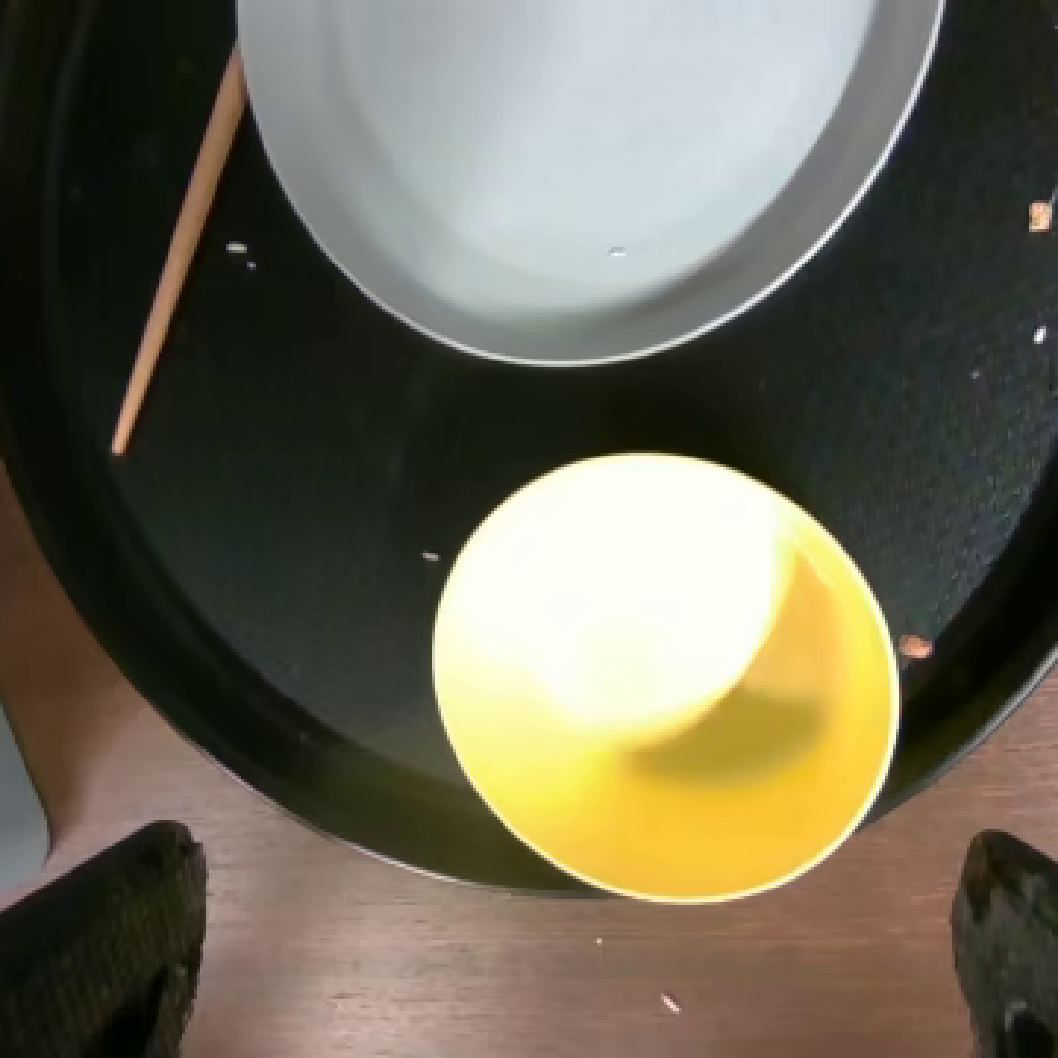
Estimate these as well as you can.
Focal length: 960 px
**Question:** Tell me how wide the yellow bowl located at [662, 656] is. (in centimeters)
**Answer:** 12.9

